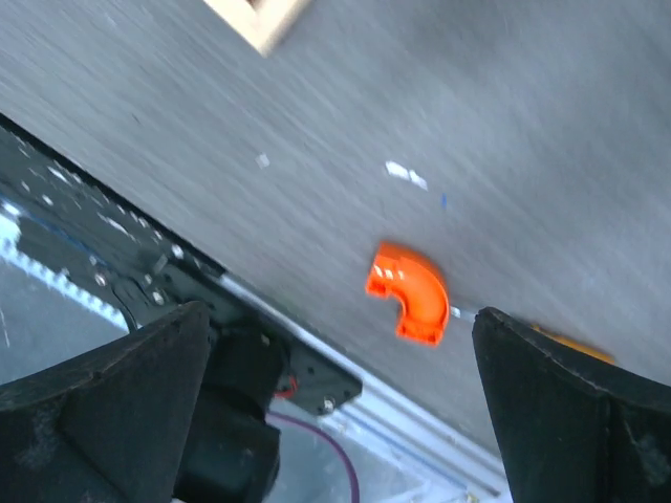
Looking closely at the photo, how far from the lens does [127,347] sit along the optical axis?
102 millimetres

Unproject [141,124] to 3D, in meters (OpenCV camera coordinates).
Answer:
(-0.121, -0.079, 0.286)

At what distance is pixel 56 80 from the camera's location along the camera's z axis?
27.8 cm

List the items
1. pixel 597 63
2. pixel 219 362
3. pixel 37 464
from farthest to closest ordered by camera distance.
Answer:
pixel 219 362, pixel 597 63, pixel 37 464

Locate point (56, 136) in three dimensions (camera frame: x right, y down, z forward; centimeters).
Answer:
(-18.4, -7.6, 30.3)

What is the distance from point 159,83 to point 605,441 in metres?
0.28

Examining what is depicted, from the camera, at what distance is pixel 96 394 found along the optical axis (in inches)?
3.27

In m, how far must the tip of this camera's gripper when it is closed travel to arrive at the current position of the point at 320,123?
0.15

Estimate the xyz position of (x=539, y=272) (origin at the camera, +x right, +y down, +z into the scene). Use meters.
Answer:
(0.135, 0.014, 0.294)

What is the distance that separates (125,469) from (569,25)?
9.58 inches

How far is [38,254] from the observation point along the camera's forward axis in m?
0.37

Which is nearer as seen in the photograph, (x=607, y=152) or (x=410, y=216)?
(x=607, y=152)

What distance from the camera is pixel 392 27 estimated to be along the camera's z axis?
22.4 cm

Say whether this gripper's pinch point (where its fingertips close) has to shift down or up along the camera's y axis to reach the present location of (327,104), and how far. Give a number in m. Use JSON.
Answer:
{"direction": "up", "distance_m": 0.102}

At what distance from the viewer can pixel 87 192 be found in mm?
328

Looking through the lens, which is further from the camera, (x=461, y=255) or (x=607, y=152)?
(x=461, y=255)

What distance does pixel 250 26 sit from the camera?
0.22 m

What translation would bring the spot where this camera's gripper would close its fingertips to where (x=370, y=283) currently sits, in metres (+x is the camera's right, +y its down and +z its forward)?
(0.023, 0.002, 0.159)

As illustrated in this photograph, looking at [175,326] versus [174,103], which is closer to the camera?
[175,326]

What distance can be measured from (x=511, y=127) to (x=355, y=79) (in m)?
0.09

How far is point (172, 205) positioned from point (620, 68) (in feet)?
0.92

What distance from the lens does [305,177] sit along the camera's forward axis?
286mm

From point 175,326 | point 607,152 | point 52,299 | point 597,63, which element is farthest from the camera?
point 52,299

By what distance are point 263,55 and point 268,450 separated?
0.776ft

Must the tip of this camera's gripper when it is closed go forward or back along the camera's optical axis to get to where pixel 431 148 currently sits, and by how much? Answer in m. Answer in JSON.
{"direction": "forward", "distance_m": 0.109}

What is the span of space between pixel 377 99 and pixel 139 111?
0.15 metres

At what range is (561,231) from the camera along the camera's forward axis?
273 mm
